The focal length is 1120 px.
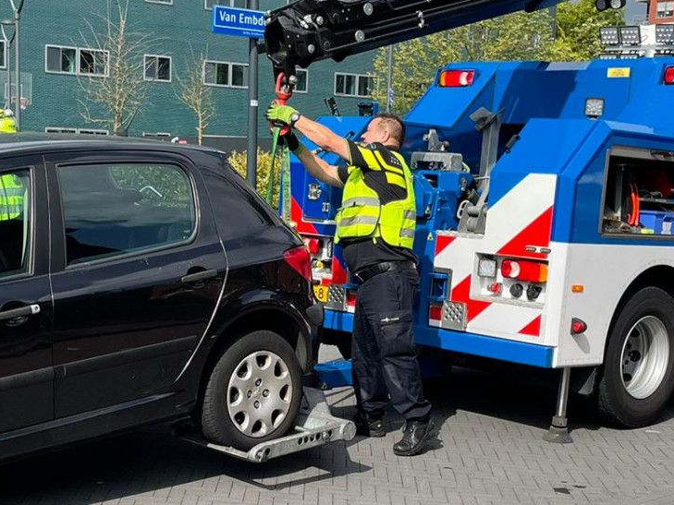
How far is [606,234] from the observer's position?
6856 mm

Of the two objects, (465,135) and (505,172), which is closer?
(505,172)

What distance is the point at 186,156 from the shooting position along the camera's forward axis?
5773 millimetres

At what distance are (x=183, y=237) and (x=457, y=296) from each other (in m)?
2.14

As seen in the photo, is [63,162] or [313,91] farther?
[313,91]

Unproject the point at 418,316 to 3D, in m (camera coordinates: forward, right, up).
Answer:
(7.22, 0.51, -0.40)

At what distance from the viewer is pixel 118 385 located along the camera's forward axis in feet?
17.2

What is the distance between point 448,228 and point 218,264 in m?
1.99

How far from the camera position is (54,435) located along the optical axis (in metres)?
5.02

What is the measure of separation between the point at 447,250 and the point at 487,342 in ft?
2.03

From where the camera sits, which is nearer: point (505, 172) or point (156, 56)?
point (505, 172)

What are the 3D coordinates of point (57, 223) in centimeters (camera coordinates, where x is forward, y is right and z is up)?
(507, -128, 13)

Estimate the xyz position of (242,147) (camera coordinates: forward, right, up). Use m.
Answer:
(45.37, -3.85, 4.29)

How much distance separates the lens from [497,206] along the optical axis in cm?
685

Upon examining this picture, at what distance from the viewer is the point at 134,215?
542 cm

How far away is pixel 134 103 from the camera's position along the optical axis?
40386 millimetres

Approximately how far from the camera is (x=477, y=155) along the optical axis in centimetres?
812

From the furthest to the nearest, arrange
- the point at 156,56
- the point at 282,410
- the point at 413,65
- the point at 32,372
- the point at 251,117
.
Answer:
the point at 156,56, the point at 413,65, the point at 251,117, the point at 282,410, the point at 32,372

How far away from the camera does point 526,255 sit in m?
6.72

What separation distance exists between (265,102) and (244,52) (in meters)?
4.87

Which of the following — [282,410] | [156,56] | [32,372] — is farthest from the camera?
[156,56]

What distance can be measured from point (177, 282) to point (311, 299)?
3.07 ft

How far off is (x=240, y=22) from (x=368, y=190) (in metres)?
3.11
